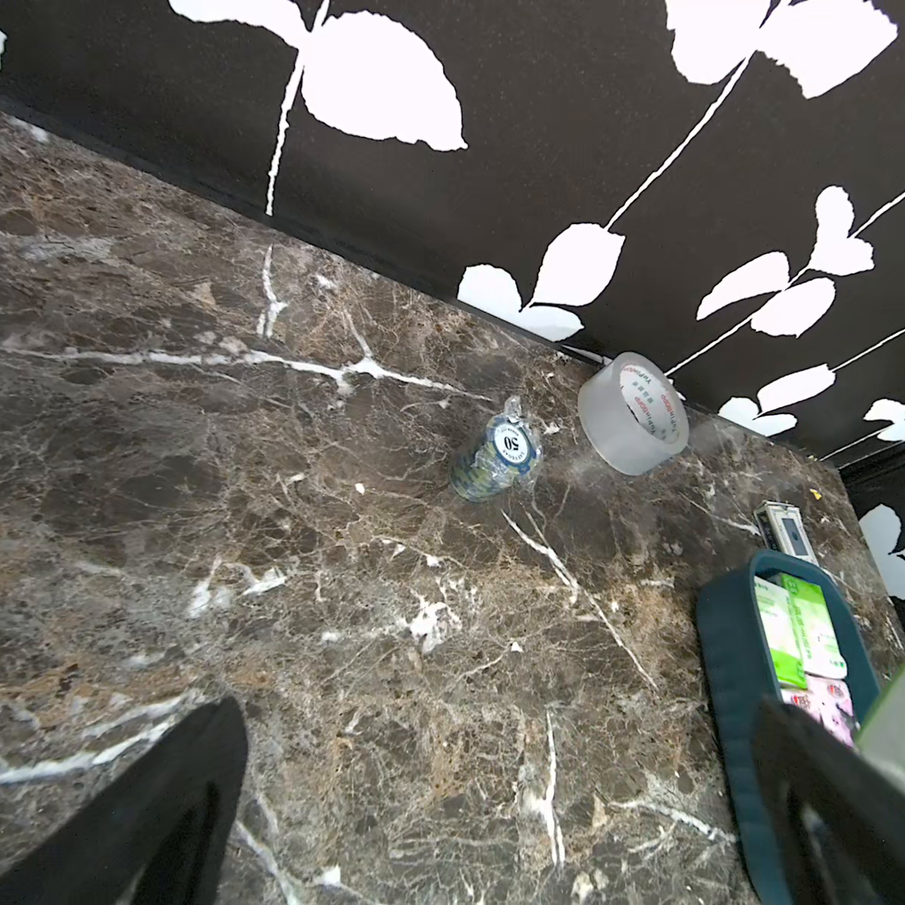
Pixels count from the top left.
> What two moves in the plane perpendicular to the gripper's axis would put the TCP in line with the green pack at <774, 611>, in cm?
To center the green pack at <774, 611> on the tool axis, the gripper moves 21.2 cm right and 20.8 cm down.
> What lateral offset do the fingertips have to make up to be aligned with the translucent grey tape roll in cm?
Seen from the wrist camera, the translucent grey tape roll is offset from the fingertips by 12.2 cm right.
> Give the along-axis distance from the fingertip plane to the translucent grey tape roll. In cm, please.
Looking down the gripper's axis, the fingertips are behind the translucent grey tape roll by 32.7 cm.
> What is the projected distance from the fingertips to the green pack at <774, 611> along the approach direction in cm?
The along-axis distance from the fingertips to the green pack at <774, 611> works out to 23.9 cm.
